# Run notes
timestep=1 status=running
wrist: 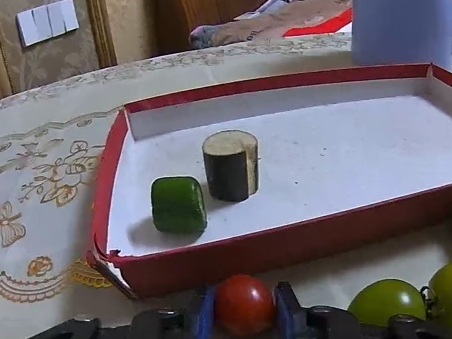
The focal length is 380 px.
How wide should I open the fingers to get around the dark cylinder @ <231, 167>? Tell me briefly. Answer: 3.4 cm
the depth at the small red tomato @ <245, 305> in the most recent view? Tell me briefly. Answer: Approximately 13.7 cm.
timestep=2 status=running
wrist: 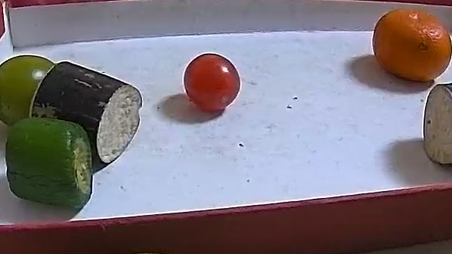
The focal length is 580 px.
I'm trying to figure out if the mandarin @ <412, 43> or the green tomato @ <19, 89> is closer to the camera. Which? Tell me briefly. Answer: The nearer one is the green tomato.
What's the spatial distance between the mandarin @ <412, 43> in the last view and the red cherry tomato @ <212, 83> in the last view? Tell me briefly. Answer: Looks like 11.4 cm.
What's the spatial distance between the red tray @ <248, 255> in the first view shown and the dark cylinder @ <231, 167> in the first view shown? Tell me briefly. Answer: Close to 7.0 cm.
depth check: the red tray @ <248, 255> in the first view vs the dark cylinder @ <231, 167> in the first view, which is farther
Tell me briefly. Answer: The dark cylinder is more distant.
